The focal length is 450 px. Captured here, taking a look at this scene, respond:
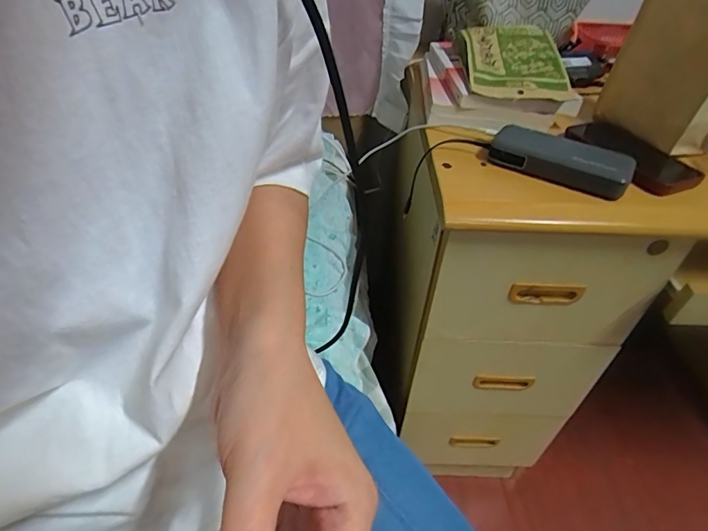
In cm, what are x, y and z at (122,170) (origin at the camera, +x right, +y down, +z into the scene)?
(-10.3, -4.2, 20.0)

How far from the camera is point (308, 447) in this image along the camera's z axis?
18.1 cm

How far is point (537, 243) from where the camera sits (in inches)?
20.91

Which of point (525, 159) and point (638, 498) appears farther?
point (638, 498)

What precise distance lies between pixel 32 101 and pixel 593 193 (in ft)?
1.721

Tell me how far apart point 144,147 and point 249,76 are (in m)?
0.058

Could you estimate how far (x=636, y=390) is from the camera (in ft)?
3.912

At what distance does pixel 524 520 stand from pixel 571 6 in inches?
41.02

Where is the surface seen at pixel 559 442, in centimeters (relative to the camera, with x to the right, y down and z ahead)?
(51.3, 44.1, 111.8)

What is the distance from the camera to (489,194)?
0.552m

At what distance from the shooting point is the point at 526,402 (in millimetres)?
854

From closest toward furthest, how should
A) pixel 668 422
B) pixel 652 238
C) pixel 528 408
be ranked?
pixel 652 238 → pixel 528 408 → pixel 668 422

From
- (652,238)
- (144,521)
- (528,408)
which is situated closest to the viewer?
(144,521)

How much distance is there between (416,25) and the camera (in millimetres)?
831

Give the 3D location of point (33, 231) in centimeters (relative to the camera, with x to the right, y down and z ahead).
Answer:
(-12.7, -1.3, 17.8)

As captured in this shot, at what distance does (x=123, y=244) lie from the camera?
0.698 feet

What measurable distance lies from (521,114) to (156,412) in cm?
59.8

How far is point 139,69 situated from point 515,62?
2.130ft

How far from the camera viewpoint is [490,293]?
24.09 inches

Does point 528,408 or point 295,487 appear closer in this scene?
point 295,487

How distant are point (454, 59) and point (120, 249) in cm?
66.6

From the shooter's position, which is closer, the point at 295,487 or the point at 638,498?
the point at 295,487

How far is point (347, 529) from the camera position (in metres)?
0.174
